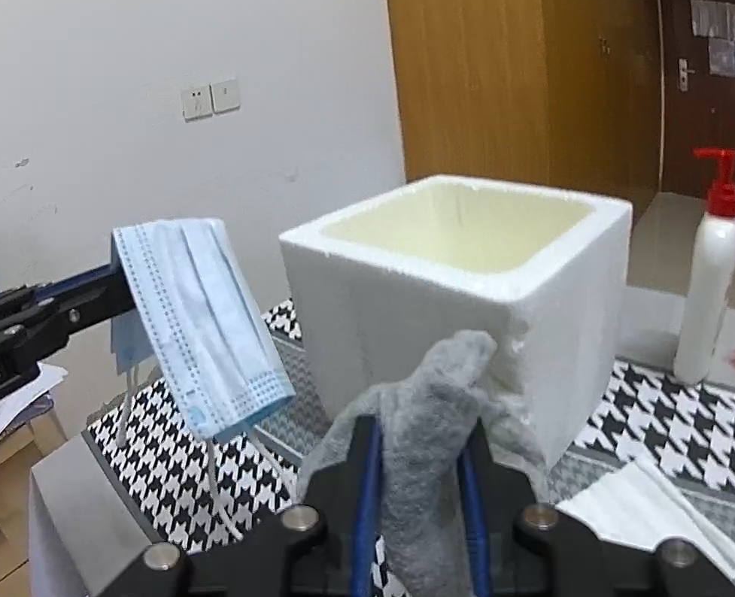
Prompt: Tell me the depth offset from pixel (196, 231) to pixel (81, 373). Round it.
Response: 82cm

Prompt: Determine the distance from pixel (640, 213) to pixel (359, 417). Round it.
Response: 315cm

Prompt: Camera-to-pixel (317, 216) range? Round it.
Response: 146cm

